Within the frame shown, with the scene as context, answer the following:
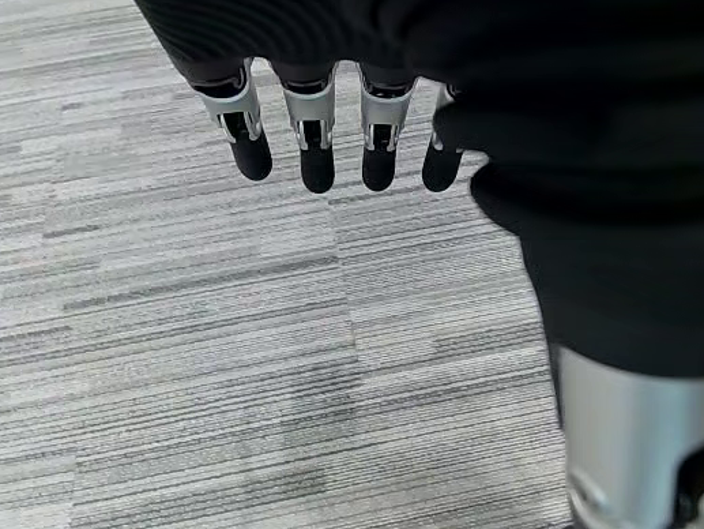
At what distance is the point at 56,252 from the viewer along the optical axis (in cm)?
60.6

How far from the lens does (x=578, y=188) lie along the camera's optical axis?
0.210ft

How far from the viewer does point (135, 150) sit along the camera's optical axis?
0.682 metres

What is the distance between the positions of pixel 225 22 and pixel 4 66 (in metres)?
0.972

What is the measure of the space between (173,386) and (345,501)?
25.1 centimetres

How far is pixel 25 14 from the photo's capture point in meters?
0.814

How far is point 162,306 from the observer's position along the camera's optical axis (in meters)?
0.573

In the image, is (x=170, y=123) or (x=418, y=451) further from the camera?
(x=170, y=123)

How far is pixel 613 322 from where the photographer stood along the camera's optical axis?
0.232ft

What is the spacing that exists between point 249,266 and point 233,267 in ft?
0.076

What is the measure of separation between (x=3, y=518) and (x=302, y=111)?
23.77 inches

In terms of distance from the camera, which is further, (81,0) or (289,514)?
(81,0)

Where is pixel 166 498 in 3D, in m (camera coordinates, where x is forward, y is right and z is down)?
(0.479, -0.213, 0.269)

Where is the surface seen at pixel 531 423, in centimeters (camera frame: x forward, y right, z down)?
(51.8, 21.5, 19.1)

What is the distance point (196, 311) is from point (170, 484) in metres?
0.210

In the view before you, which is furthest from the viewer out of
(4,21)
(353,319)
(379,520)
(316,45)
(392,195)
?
(4,21)

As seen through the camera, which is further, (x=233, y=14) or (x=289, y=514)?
(x=289, y=514)

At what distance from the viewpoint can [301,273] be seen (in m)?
0.597

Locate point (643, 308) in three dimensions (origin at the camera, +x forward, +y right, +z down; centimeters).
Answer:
(6.7, 4.5, 0.7)

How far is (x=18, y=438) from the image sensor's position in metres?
0.501

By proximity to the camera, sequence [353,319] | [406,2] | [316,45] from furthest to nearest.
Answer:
1. [353,319]
2. [316,45]
3. [406,2]

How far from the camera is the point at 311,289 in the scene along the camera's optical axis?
0.588 meters

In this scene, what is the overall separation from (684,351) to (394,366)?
0.491 metres
